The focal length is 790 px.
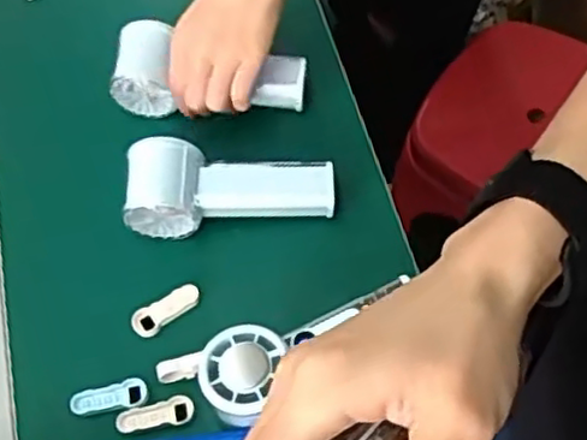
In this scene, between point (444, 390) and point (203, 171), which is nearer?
point (444, 390)

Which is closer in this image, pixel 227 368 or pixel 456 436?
pixel 456 436

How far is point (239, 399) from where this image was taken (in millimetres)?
481

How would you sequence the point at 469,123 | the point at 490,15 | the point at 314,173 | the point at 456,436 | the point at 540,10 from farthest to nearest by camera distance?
the point at 490,15 > the point at 540,10 > the point at 469,123 > the point at 314,173 > the point at 456,436

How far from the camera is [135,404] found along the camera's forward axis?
0.543 meters

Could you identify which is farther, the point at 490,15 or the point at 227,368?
the point at 490,15

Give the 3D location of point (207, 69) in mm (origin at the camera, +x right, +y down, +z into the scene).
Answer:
(-63, -112, 592)

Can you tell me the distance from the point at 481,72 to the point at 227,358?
68.4cm

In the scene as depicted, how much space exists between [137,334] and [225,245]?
9.0 cm

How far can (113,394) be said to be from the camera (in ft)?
1.794

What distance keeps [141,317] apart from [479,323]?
374 millimetres

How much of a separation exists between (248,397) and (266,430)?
0.257 meters

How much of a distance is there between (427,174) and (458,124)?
7.9 cm

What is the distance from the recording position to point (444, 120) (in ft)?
3.344

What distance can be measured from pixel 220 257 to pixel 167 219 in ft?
0.160

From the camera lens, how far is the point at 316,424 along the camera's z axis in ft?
0.748

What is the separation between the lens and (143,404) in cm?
54.1

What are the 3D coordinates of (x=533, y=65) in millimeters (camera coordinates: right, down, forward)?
(315, -203, 1022)

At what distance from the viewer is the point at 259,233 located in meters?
0.598

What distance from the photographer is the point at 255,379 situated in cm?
48.4

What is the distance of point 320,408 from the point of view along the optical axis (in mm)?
228

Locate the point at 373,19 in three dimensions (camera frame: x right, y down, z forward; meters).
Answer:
(0.111, -0.278, 1.092)

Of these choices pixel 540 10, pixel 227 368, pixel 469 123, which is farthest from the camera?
pixel 540 10
